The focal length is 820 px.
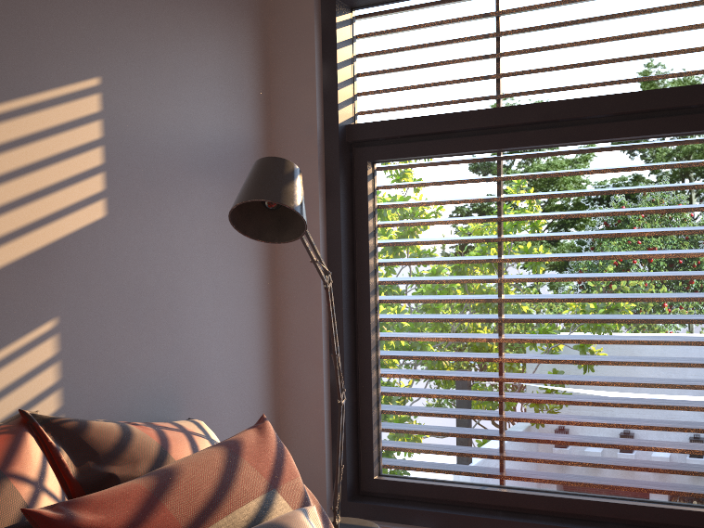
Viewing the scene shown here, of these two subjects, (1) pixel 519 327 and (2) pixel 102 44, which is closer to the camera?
(2) pixel 102 44

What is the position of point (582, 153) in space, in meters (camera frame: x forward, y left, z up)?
(2.75, -0.76, 0.36)

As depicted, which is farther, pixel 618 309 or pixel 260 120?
pixel 260 120

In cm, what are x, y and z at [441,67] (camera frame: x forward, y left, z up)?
(297, -31, 69)

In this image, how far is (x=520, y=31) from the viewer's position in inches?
112

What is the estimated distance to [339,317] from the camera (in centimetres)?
301

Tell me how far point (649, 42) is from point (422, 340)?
1.23 meters

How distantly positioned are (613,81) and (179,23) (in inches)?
54.5

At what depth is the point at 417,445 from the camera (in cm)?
300

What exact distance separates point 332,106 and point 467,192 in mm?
580

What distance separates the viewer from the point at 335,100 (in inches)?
119

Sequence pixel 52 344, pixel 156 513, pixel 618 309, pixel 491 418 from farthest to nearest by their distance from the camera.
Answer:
pixel 491 418, pixel 618 309, pixel 52 344, pixel 156 513

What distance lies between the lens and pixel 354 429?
3060mm

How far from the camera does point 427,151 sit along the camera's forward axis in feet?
9.64

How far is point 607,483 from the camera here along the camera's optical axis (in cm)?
270

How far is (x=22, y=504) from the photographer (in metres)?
1.54

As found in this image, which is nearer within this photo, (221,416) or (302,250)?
(221,416)

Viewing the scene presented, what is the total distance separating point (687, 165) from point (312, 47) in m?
1.33

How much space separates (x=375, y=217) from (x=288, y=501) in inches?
57.6

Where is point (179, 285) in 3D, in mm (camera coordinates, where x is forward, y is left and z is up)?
(2550, 536, -67)

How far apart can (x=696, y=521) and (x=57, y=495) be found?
1.94 meters

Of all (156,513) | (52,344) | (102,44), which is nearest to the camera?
(156,513)

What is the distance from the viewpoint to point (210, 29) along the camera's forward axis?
9.02 feet
